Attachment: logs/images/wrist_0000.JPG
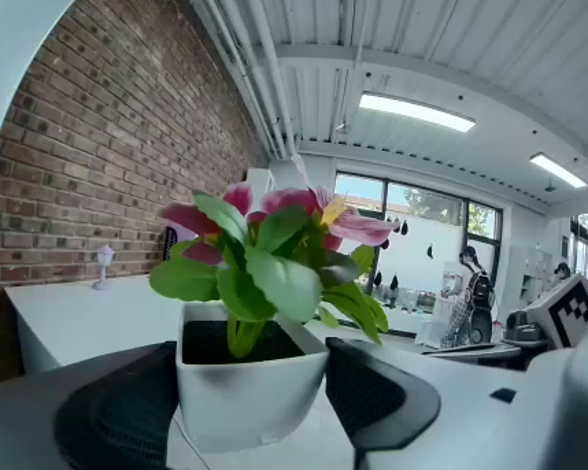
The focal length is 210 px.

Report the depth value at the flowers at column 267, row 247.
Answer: 0.09 m
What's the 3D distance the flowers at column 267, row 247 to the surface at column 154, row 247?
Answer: 1.30 m
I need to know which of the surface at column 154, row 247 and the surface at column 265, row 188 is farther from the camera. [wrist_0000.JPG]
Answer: the surface at column 265, row 188
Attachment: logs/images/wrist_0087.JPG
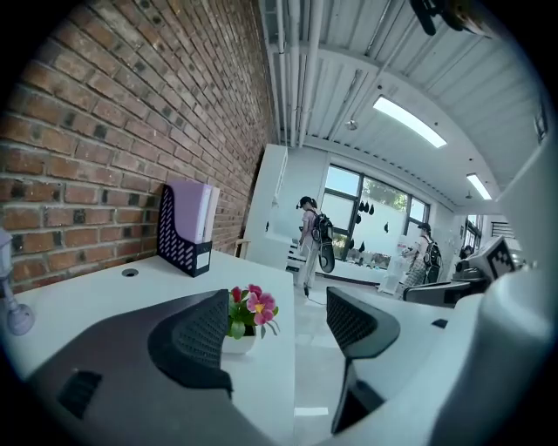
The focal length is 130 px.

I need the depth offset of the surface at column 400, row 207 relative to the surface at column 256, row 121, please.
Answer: 1.60 m
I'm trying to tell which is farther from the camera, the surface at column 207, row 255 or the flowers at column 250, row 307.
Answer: the surface at column 207, row 255
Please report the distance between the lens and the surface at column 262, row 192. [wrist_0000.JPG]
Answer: 2.32 m
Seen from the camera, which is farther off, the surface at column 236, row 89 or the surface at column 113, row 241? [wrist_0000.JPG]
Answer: the surface at column 236, row 89
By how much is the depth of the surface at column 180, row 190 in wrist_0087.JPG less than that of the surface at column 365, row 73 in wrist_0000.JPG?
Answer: 1.39 m
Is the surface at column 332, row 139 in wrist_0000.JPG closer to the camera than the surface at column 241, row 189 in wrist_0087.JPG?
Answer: no
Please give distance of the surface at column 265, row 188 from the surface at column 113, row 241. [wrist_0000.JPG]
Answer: 1.75 m
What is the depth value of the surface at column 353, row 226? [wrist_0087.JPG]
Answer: 2.83 m
